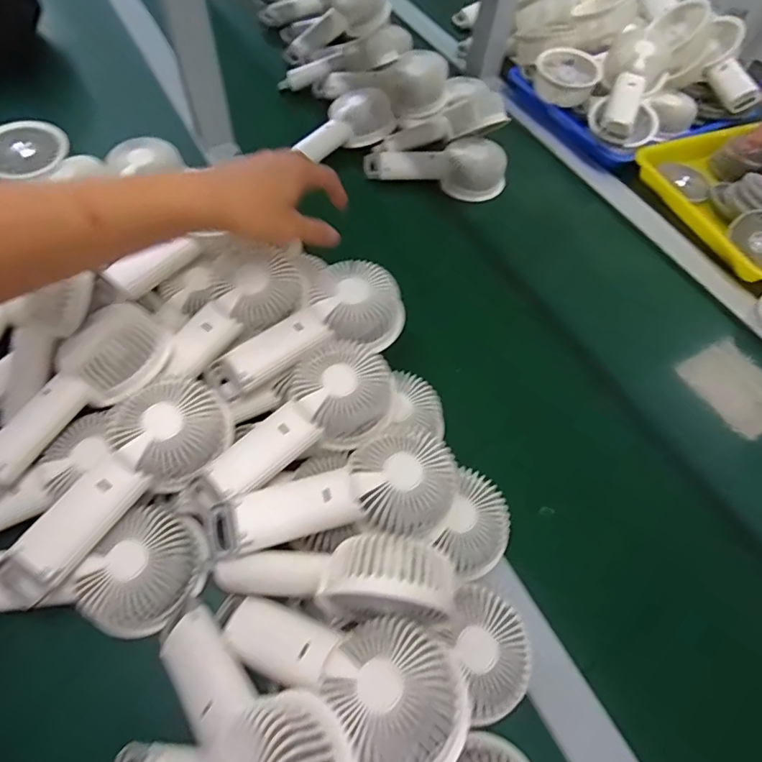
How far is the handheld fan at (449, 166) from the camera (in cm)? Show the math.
Edge pixels: (364, 170), (506, 170)
Actual size ≈ 18.7 cm
Size in the image = 506 − 364 = 142 px
Focal length ≈ 480 px
Depth = focal length × actual size / size in the image = 480 × 18.7 / 142 = 63.2 cm
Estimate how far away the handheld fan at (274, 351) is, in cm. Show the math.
Edge pixels: (206, 373), (403, 307)
Actual size ≈ 18.1 cm
Size in the image = √((403 − 206)² + (373 − 307)²) = 208 px
Depth = focal length × actual size / size in the image = 480 × 18.1 / 208 = 41.8 cm
